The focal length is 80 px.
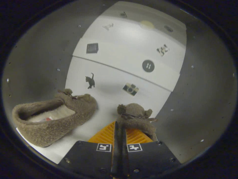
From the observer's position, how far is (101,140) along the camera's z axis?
3.08 inches

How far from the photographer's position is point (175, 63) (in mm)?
185

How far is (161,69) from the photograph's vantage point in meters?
0.196

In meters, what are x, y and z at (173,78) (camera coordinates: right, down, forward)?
(0.163, -0.039, 0.196)

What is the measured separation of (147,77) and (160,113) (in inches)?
5.36

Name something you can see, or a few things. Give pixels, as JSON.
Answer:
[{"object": "shoe cabinet", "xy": [128, 55]}, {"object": "fuzzy brown slipper", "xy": [135, 116]}]

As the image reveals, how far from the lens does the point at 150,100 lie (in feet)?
0.737

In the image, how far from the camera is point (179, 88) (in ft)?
0.592

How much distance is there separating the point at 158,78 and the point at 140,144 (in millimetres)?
195

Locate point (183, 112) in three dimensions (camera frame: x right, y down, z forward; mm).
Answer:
(160, 64, 142)

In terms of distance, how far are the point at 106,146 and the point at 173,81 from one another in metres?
0.242

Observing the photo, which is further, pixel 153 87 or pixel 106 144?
pixel 153 87

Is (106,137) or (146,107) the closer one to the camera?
(106,137)

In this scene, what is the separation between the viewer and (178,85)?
0.611ft

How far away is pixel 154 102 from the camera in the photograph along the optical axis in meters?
0.224

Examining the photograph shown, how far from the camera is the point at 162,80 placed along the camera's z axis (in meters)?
0.203

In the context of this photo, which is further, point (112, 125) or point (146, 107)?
point (146, 107)

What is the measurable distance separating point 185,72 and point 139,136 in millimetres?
225
